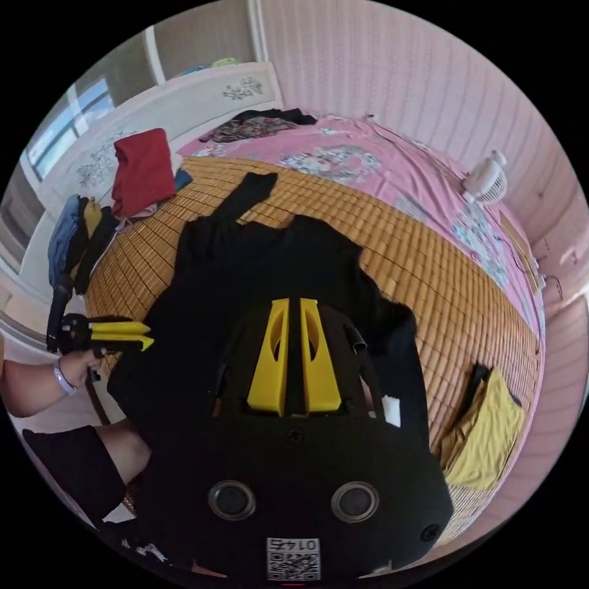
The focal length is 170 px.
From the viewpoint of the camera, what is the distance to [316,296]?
0.288 meters

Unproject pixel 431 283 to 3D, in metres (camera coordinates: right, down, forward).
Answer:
(0.286, -0.032, 0.292)

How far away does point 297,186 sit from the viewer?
41.7 centimetres

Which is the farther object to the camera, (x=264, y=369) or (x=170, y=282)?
(x=170, y=282)

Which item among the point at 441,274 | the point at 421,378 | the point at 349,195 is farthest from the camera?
the point at 349,195

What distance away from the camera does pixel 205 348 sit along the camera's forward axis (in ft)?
0.851

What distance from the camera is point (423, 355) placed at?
24.3 cm

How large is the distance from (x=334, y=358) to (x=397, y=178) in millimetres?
662

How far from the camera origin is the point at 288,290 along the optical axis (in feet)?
0.970

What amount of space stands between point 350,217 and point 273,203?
19.2 centimetres

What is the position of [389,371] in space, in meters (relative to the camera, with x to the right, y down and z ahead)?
(0.148, 0.112, 0.230)

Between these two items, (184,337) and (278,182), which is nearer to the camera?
(184,337)

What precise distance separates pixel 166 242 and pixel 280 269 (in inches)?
12.89

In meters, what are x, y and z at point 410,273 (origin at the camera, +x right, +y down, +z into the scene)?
(0.236, -0.051, 0.302)

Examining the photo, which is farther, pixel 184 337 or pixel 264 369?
pixel 184 337

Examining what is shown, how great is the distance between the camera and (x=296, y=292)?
0.293 meters

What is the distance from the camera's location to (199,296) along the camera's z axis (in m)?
0.292

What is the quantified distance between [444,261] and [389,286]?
193 millimetres

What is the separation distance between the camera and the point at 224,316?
0.920 feet

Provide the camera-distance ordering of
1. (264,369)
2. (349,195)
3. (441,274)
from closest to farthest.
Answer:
1. (264,369)
2. (441,274)
3. (349,195)

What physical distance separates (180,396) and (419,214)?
696mm

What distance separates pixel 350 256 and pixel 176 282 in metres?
0.356

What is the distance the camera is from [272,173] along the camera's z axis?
449mm
